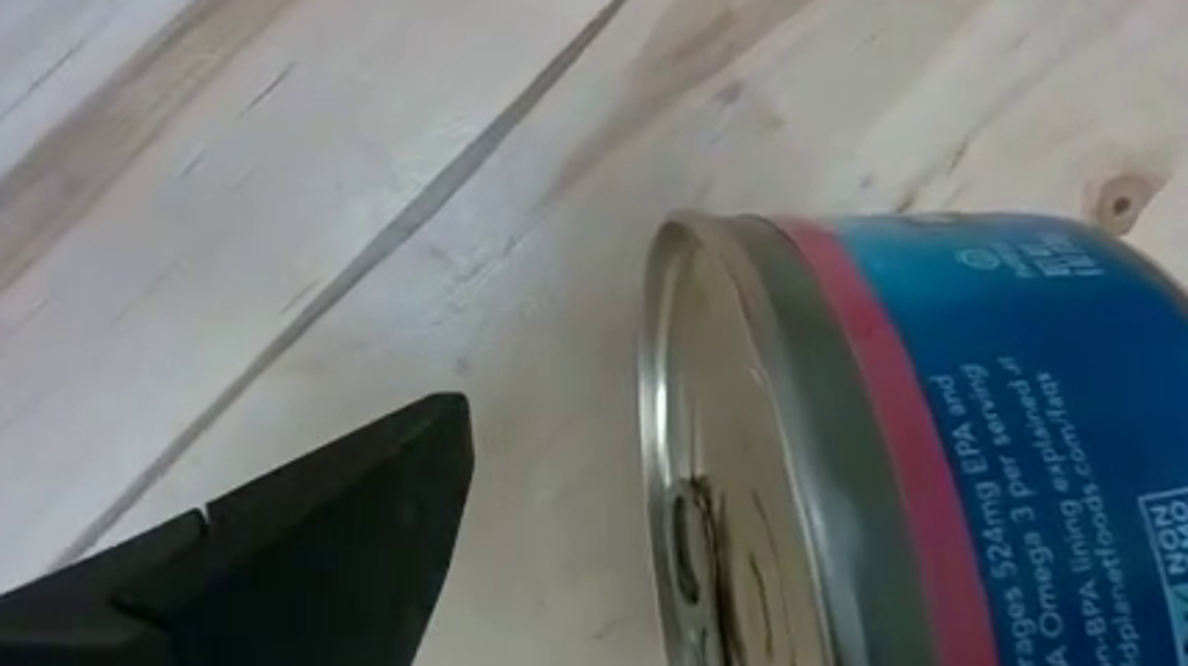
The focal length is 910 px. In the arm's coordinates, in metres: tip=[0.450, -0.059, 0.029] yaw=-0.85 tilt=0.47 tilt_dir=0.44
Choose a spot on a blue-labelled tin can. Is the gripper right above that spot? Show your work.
Blue-labelled tin can: at (1017, 517)
Spot straight below the gripper: (820, 436)
Gap right in the picture ≈ 0.004 m
Gap up in the picture ≈ -0.002 m
Picture right, in the arm's axes = (cos(yaw), sin(yaw)) = (cos(-0.85), sin(-0.85)) = (0.660, -0.751)
Picture up, in the arm's axes = (-sin(yaw), cos(yaw)) = (0.751, 0.660)
Move = gap right * picture right + gap up * picture up = 0.004 * (0.660, -0.751) + (-0.002) * (0.751, 0.660) = (0.001, -0.004) m
Goal = tip + move = (0.450, -0.059) + (0.001, -0.004) = (0.451, -0.063) m
Length of the move = sqrt(0.001^2 + (-0.004)^2) = 0.004 m
Lined up (within 0.02 m)? 0.004 < 0.02, so yes
